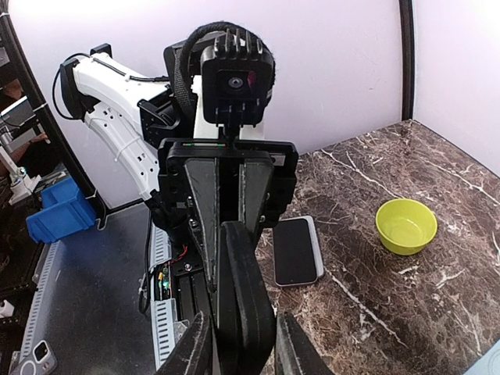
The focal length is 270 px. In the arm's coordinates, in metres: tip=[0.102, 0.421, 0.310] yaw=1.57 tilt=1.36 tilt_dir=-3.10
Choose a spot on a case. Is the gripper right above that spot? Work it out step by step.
Case: pixel (244, 297)
Going straight down, the gripper lands at: (243, 324)
Gap right in the image ≈ 0.003 m
Gap up in the image ≈ 0.004 m
Image right, in the arm's axes = (cos(yaw), sin(yaw)) = (cos(1.57), sin(1.57)) = (0.001, 1.000)
Image up, in the arm's axes = (-sin(yaw), cos(yaw)) = (-1.000, 0.001)
Move = gap right × image right + gap up × image up = 0.003 × (0.001, 1.000) + 0.004 × (-1.000, 0.001) = (-0.004, 0.003) m
Target = tip + move = (0.102, 0.421) + (-0.004, 0.003) = (0.098, 0.424) m
Length of the move = √((-0.004)² + 0.003²) = 0.005 m
Lined up (within 0.02 m)? 0.005 < 0.02, so yes
